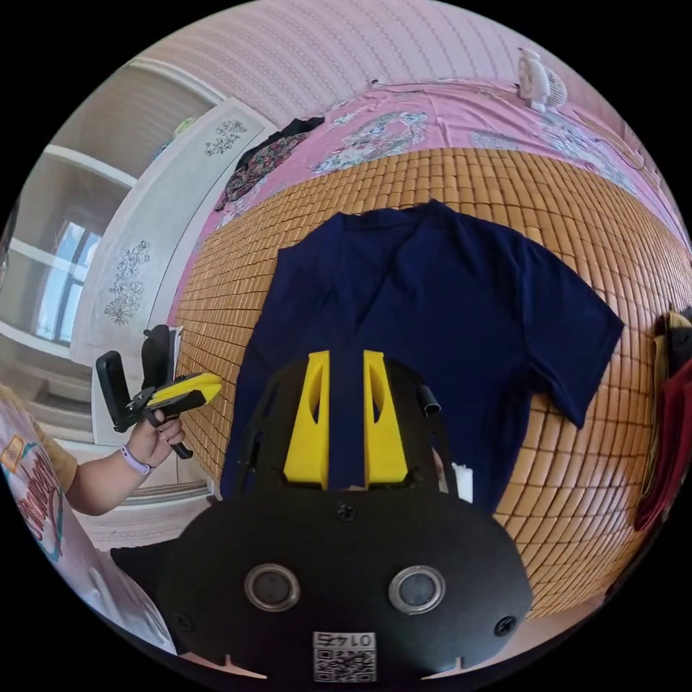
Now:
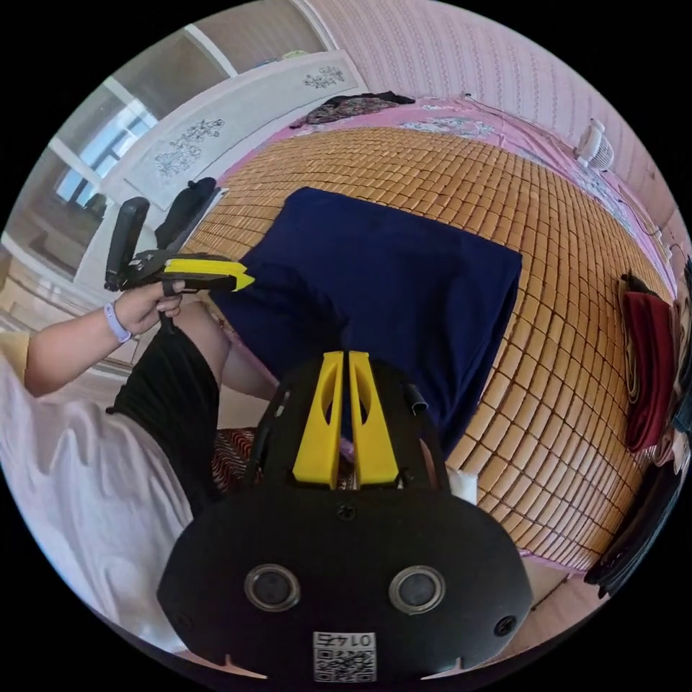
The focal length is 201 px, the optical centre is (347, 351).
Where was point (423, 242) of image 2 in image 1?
hidden
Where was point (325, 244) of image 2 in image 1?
hidden
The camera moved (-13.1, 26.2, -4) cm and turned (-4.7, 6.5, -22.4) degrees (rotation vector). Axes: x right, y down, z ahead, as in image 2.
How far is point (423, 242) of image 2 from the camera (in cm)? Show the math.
Match in image 1: hidden, so can't triangulate
Depth by eye ≈ 23.9 cm
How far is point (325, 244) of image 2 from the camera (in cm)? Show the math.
Match in image 1: hidden, so can't triangulate
Depth by eye ≈ 28.9 cm
